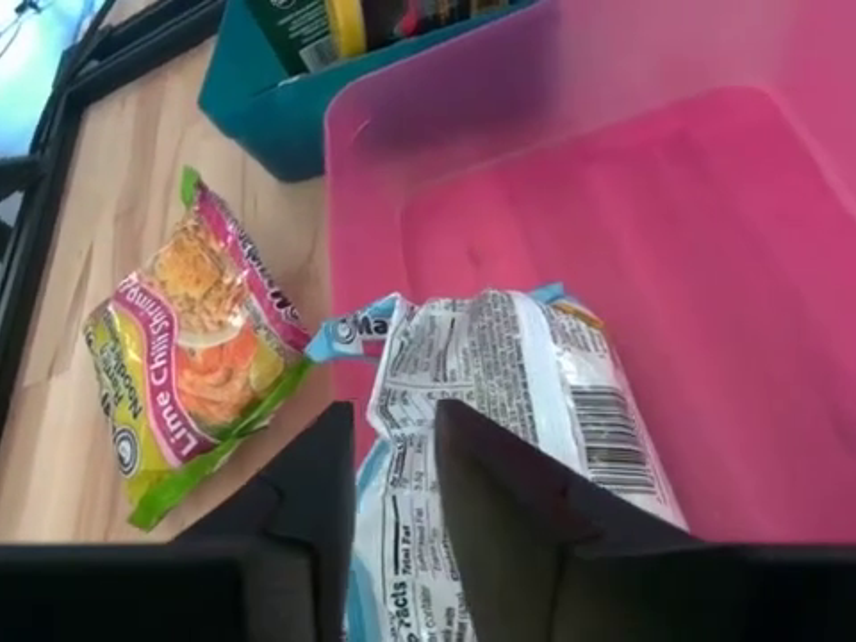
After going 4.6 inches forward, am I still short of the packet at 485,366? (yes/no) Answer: no
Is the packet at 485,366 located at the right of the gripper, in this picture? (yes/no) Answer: yes
